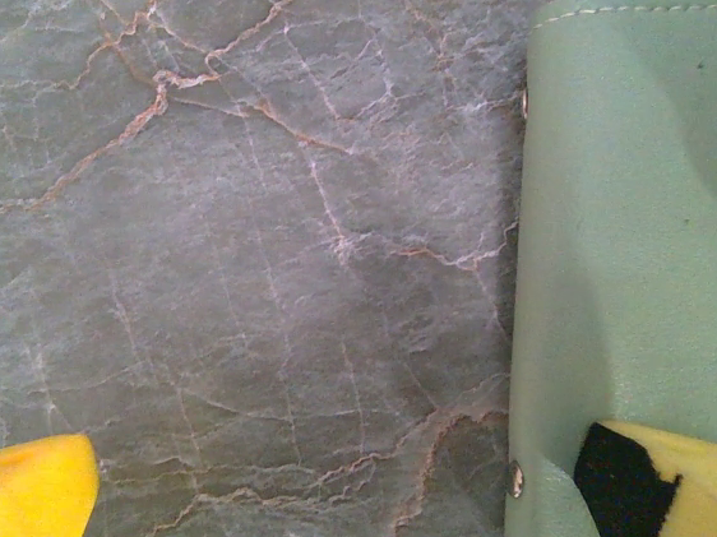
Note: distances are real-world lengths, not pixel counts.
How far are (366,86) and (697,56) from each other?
0.06 meters

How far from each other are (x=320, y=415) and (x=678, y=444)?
0.06m

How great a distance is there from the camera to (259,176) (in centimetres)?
10.7

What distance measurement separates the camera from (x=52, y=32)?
0.11 m

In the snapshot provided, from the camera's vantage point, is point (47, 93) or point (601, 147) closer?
point (601, 147)

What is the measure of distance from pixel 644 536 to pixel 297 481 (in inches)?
2.47

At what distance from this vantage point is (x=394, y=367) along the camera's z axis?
0.11m

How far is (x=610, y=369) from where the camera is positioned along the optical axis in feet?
0.29

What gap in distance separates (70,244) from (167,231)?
2.2cm

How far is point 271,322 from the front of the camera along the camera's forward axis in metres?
0.11

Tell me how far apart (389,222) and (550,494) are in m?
0.06

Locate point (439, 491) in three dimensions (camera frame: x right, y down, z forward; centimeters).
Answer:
(1.7, 4.6, 10.5)

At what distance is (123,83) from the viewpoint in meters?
0.11

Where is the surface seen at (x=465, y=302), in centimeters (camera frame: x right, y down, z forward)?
(2.2, 0.7, 10.5)

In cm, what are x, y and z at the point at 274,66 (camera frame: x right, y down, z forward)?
(-1.8, -4.4, 10.7)

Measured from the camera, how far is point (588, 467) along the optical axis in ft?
0.32

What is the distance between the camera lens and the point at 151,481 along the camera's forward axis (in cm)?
10.6

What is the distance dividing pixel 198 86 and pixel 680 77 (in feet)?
0.30

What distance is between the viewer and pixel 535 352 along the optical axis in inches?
3.68
